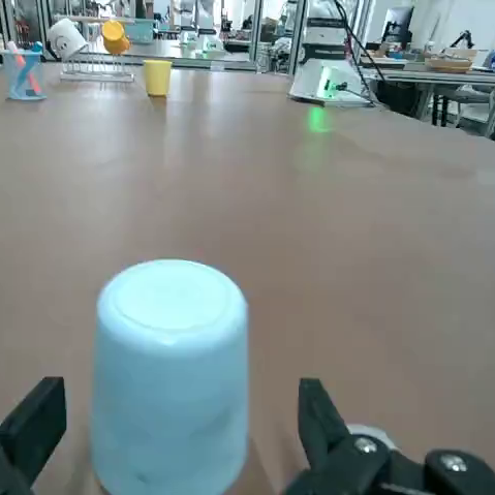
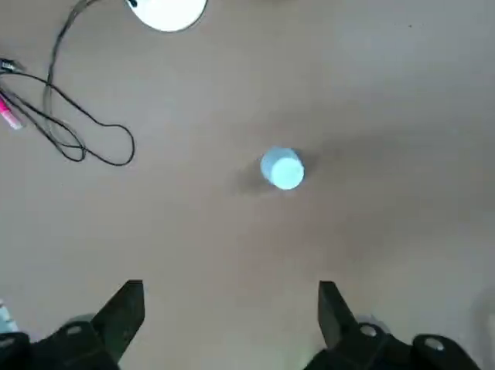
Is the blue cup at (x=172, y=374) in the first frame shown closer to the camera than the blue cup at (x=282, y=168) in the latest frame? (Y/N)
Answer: Y.
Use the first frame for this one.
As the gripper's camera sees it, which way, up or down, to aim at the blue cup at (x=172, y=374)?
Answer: Up.
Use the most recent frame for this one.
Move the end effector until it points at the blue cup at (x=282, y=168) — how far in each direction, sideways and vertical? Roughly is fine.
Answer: Right: 59 mm and up: 40 mm.
